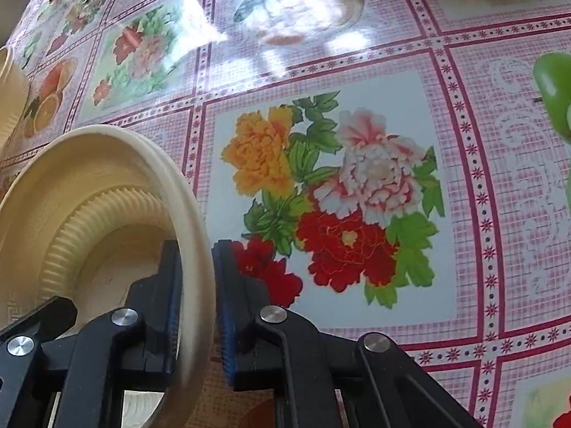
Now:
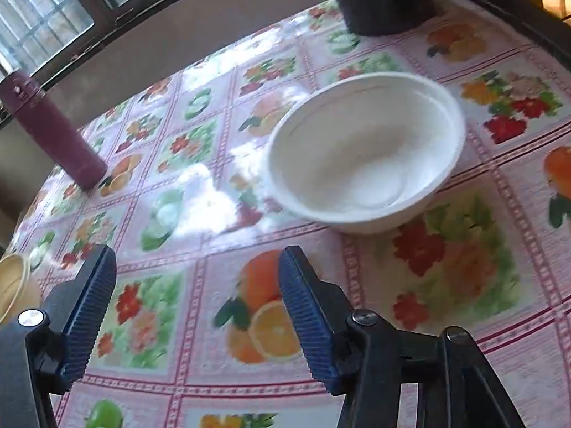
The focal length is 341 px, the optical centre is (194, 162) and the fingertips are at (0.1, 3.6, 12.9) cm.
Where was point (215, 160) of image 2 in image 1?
out of view
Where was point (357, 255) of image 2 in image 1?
out of view
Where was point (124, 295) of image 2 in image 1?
[122, 37]
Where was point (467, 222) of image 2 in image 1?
out of view
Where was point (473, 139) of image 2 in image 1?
out of view
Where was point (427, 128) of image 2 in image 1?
out of view
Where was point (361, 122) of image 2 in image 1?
out of view
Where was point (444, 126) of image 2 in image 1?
out of view
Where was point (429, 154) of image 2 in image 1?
out of view
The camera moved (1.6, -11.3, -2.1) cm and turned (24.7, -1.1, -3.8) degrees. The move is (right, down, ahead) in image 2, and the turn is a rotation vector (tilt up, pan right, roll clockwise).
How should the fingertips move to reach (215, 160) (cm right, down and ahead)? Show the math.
Same point in image 1: out of view, so can't triangulate
Estimated depth ≈ 38.8 cm
Right of the camera = (x - centre x) · depth / focal length = (215 - 194) · 38.8 / 341 = 2.4 cm
Down from the camera = (y - centre y) · depth / focal length = (160 - 162) · 38.8 / 341 = -0.2 cm
From the fingertips = (right, down, depth) - fingertips = (2.4, -0.2, 38.8) - (0.1, 3.6, 12.9) = (2.3, -3.8, 25.9) cm
Would the fingertips close on that exact spot? no
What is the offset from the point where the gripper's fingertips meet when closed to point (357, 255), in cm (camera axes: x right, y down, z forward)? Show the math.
Same point in image 1: out of view, so can't triangulate
Estimated depth ≈ 20.4 cm
Right of the camera ≈ 10.9 cm
Down from the camera ≈ 6.2 cm
From the fingertips = (right, down, depth) - fingertips = (10.9, 6.2, 20.4) - (0.1, 3.6, 12.9) = (10.8, 2.6, 7.5) cm
Would the fingertips close on that exact spot? no
